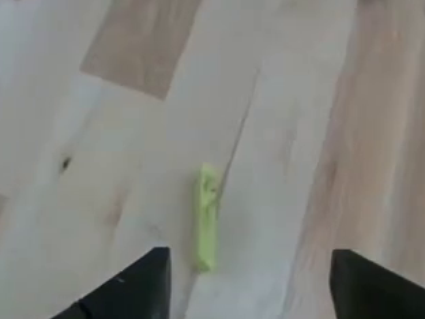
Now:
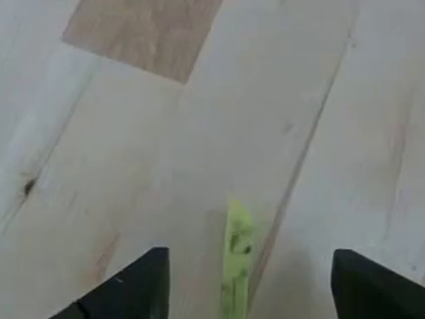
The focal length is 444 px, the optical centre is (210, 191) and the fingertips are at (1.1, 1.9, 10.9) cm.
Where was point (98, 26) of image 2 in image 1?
[104, 62]
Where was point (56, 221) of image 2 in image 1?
[86, 183]
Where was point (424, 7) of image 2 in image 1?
[300, 57]
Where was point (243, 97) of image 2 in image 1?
[200, 108]
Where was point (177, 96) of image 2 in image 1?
[159, 107]
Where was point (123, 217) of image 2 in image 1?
[130, 179]
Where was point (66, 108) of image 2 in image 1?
[86, 113]
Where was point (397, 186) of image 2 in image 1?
[289, 158]
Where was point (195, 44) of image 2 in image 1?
[168, 76]
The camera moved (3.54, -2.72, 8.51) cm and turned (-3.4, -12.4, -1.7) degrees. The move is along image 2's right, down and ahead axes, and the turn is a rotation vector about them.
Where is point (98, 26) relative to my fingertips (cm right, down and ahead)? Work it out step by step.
Match in image 1: (104, 62)
Lens distortion: small
With the camera's turn undone = (104, 62) rotated by (3.4, 12.4, 1.7) degrees = (205, 35)
Shift in x = 205 - 98 = 107 px
Pixels from centre = 205 - 210 = -5 px
Depth = (focal length * move right - pixels from centre * move ahead) / shift = (444 * 3.54 - (-5) * 8.51) / 107 = (1571.76 - (-42.55)) / 107 = 1614.31 / 107 = 15.1 cm
Right of the camera = (x - centre x) * depth / focal length = (98 - 210) * 15.1 / 444 = -3.8 cm
Down from the camera = (y - centre y) * depth / focal length = (26 - 191) * 15.1 / 444 = -5.6 cm
From the fingertips = (right, down, depth) - fingertips = (-3.8, -5.6, 15.1) - (1.1, 1.9, 10.9) = (-4.9, -7.5, 4.2) cm
Between the fingers? no
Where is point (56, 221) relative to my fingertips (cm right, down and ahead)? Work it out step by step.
Match in image 1: (86, 183)
Lens distortion: small
With the camera's turn undone = (86, 183) rotated by (3.4, 12.4, 1.7) degrees = (186, 155)
Shift in x = 186 - 56 = 130 px
Pixels from centre = 186 - 210 = -24 px
Depth = (focal length * move right - pixels from centre * move ahead) / shift = (444 * 3.54 - (-24) * 8.51) / 130 = (1571.76 - (-204.24)) / 130 = 1776 / 130 = 13.7 cm
Right of the camera = (x - centre x) * depth / focal length = (56 - 210) * 13.7 / 444 = -4.8 cm
Down from the camera = (y - centre y) * depth / focal length = (221 - 191) * 13.7 / 444 = 0.9 cm
From the fingertips = (right, down, depth) - fingertips = (-4.8, 0.9, 13.7) - (1.1, 1.9, 10.9) = (-5.9, -1.0, 2.8) cm
Between the fingers? no
